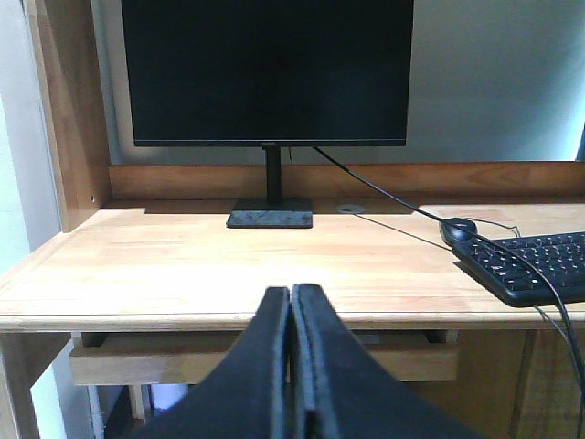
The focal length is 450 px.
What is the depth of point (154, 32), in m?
0.858
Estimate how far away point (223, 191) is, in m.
1.080
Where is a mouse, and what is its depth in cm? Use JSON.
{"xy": [457, 228], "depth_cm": 82.2}
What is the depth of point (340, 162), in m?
1.111
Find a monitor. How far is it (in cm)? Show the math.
Position in the image: (267, 69)
Edge pixels: (132, 114), (407, 114)
Apparent size = 407 − 132 = 275 px
Actual size ≈ 54.2 cm
Distance = focal length × actual size ÷ apparent size = 450 × 54.2 ÷ 275 = 88.7 cm
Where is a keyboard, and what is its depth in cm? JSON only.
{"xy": [557, 260], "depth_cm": 69.3}
